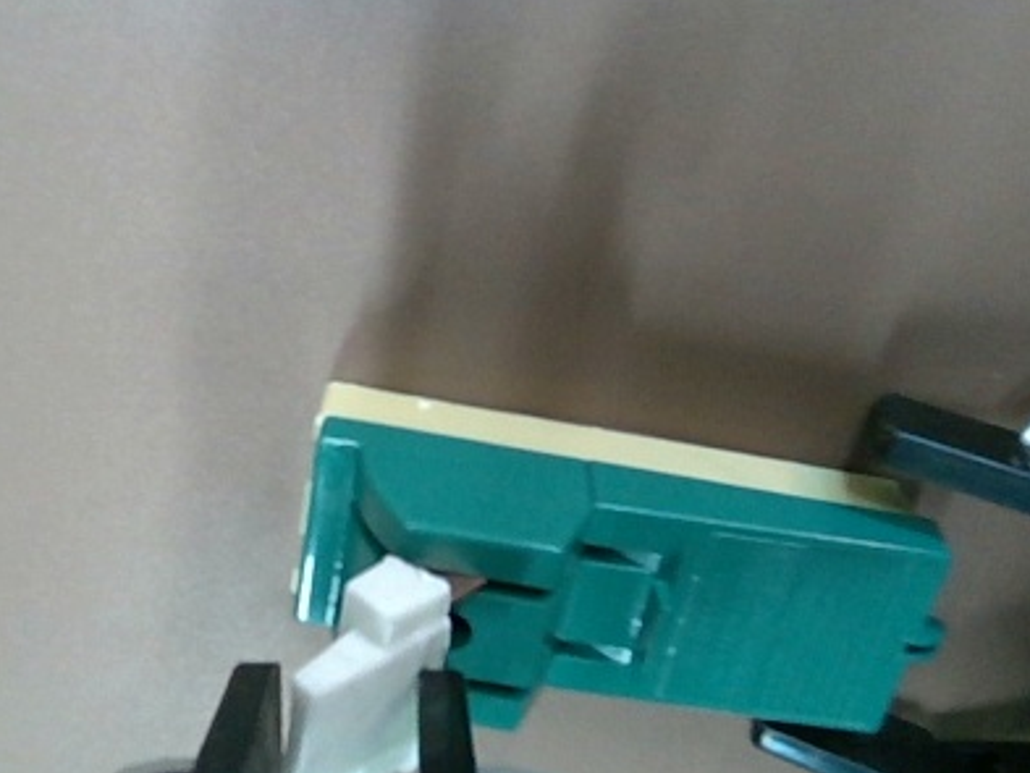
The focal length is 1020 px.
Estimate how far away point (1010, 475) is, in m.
0.18
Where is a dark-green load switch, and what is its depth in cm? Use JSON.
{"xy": [646, 567], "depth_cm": 18.6}
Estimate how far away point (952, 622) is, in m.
0.22
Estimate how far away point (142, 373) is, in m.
0.21
